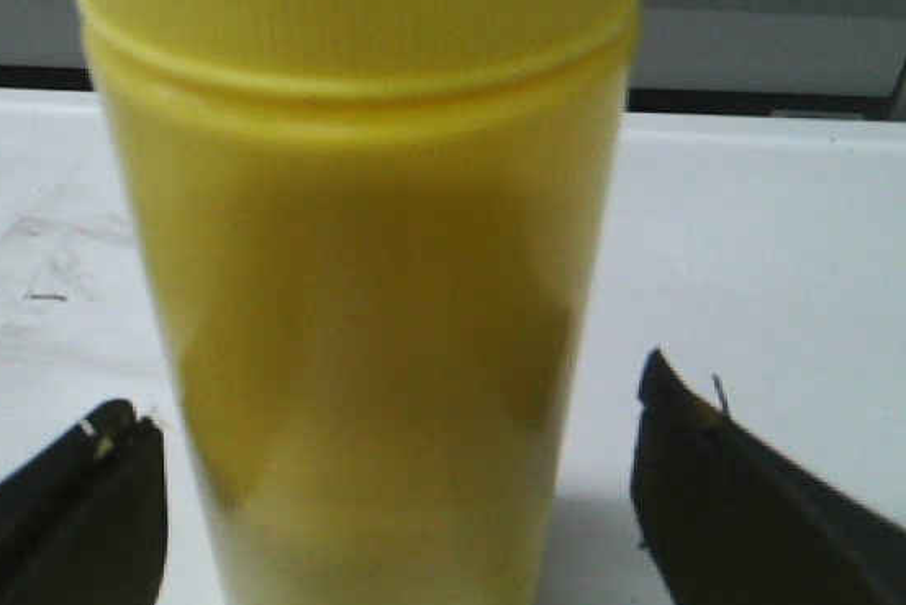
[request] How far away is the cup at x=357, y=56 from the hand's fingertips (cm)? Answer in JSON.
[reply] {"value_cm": 6.4}
